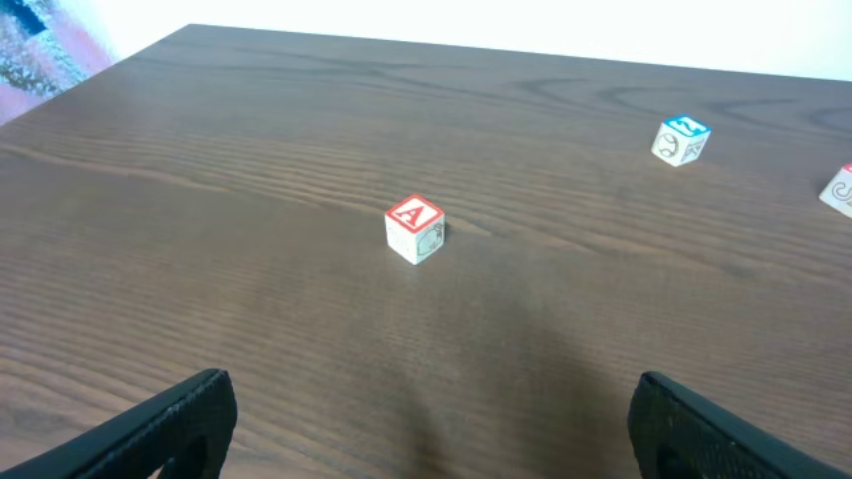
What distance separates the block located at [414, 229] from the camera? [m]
~0.281 metres
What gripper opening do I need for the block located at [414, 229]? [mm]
~46 millimetres
